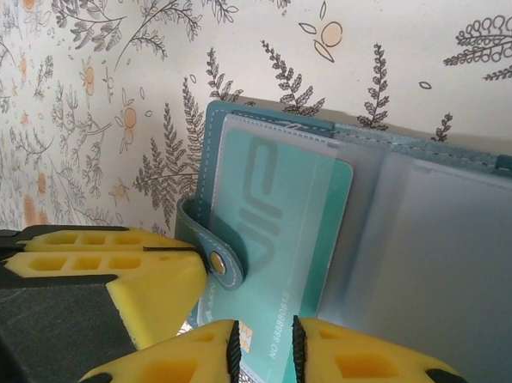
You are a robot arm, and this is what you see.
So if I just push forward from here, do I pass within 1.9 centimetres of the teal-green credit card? Nope
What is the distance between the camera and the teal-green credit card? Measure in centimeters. Around 10.9 centimetres
